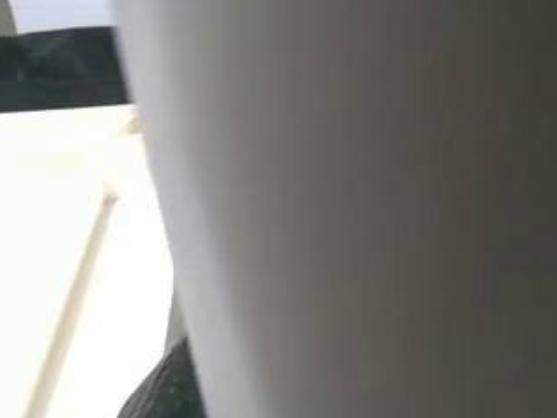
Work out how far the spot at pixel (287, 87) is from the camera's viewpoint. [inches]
1.9
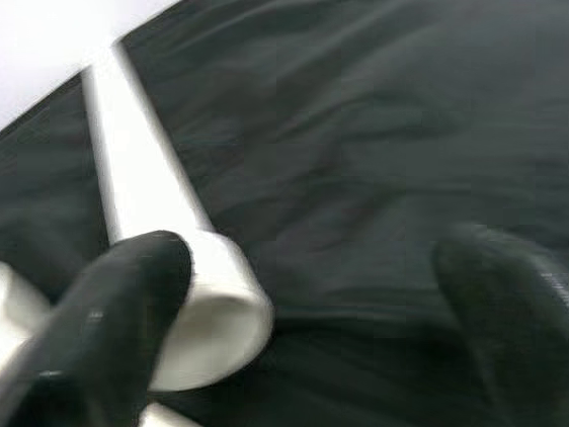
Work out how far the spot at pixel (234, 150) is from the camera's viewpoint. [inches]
8.2
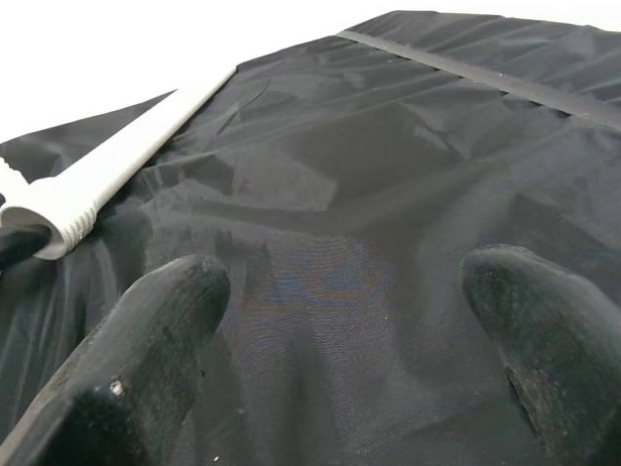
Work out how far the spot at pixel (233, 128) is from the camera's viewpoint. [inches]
14.9
